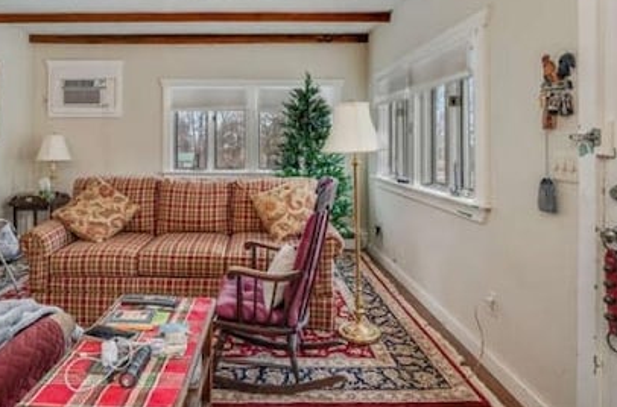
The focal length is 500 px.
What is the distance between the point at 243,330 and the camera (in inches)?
99.6

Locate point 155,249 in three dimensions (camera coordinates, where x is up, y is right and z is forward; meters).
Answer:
(-0.31, -1.03, 3.24)

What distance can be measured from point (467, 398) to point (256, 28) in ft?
13.5

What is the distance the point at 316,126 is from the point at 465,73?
2.43m

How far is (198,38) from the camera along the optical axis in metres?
5.47

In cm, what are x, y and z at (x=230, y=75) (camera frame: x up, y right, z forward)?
(151, -93, 568)

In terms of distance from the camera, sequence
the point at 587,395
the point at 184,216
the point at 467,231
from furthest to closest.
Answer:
the point at 184,216
the point at 467,231
the point at 587,395

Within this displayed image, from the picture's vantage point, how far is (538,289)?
7.78ft

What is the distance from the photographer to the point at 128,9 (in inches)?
176

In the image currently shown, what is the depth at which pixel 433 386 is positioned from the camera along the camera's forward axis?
2.67 metres

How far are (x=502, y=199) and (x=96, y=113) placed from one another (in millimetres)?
4663

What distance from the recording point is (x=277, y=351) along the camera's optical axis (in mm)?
2967

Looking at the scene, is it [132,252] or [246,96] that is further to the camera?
[246,96]

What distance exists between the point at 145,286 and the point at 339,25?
331 cm

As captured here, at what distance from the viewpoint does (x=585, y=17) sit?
1942mm

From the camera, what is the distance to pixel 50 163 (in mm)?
5567

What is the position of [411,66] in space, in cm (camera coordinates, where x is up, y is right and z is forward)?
(115, 84, 416)

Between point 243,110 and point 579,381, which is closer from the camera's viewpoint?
point 579,381

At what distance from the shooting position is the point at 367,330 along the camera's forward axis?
128 inches

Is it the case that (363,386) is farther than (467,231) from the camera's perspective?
No

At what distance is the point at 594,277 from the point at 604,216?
233 millimetres

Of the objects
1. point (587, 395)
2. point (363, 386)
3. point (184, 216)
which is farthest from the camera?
point (184, 216)

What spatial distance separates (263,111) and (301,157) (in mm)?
850
